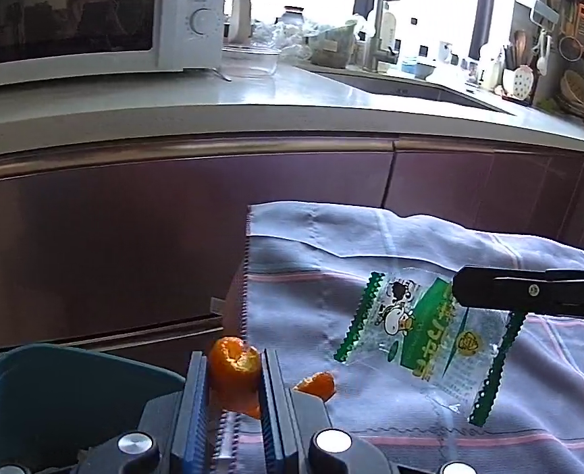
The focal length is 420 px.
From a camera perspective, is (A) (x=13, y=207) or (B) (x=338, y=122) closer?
(A) (x=13, y=207)

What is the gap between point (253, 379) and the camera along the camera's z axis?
0.115 meters

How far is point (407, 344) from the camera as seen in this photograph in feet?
0.614

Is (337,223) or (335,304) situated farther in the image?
(337,223)

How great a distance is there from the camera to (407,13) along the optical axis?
123.1 centimetres

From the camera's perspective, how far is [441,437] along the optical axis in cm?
22.6

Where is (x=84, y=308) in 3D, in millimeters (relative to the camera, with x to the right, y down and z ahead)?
(-320, 111, 581)

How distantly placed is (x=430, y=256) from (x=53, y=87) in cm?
60.5

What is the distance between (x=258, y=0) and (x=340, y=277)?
43.42 inches

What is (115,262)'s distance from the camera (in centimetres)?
56.8

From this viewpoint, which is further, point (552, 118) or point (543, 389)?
point (552, 118)

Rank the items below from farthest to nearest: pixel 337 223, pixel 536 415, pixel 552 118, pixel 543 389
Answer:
pixel 552 118
pixel 337 223
pixel 543 389
pixel 536 415

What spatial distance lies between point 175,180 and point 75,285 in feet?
0.719

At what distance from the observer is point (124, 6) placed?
559 mm

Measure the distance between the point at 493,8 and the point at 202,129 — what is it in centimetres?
177.0

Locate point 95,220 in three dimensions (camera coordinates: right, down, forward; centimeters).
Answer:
(-26.6, -2.5, 52.1)

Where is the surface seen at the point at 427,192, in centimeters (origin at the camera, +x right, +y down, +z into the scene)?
(28.2, -9.2, 82.7)

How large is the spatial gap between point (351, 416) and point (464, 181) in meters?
0.766

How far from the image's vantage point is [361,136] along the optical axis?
683 millimetres

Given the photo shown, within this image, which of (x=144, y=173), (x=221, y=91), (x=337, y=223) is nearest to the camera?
(x=337, y=223)

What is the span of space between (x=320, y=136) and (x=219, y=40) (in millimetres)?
267

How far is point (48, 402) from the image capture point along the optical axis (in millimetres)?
304

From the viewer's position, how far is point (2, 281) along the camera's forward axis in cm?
48.9
